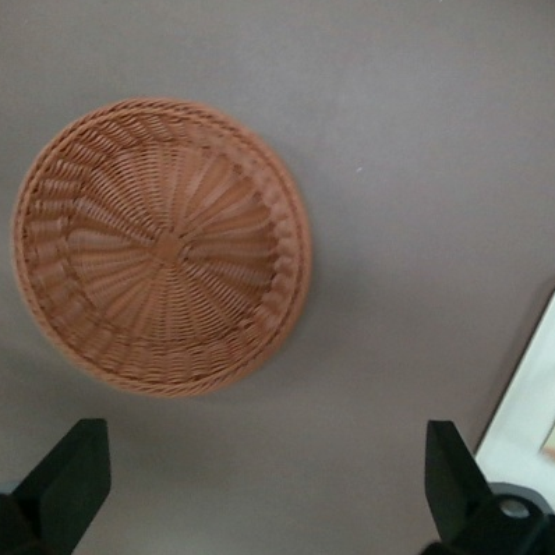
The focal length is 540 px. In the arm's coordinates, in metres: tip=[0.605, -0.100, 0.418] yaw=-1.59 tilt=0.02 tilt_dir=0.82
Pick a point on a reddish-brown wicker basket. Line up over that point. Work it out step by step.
Reddish-brown wicker basket: at (162, 246)
Spot straight below the gripper: (304, 253)
Gap right in the image: about -0.151 m
Gap up in the image: about 0.002 m
Image right, in the arm's axes = (cos(yaw), sin(yaw)) = (cos(-1.59), sin(-1.59)) = (-0.019, -1.000)
Image up, in the arm's axes = (-sin(yaw), cos(yaw)) = (1.000, -0.019)
Move = gap right * image right + gap up * image up = -0.151 * (-0.019, -1.000) + 0.002 * (1.000, -0.019) = (0.005, 0.151) m
Target = tip + move = (0.605, -0.100) + (0.005, 0.151) = (0.610, 0.051) m
Distance to move = sqrt(0.005^2 + 0.151^2) = 0.151 m
Lined up already (within 0.02 m)? 0.151 >= 0.02, so no
